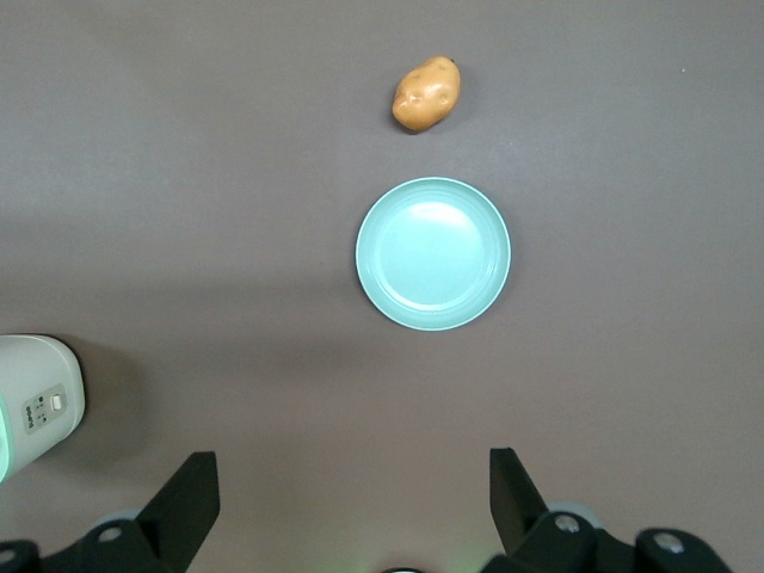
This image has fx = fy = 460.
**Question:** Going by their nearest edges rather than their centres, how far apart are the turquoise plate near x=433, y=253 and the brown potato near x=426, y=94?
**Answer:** 0.057 meters

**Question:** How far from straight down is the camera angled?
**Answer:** 9°

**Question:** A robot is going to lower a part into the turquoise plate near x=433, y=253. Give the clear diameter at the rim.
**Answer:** 0.181 meters

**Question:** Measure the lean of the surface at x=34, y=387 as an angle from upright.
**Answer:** 4°

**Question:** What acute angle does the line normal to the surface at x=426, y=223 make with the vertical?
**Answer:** 1°

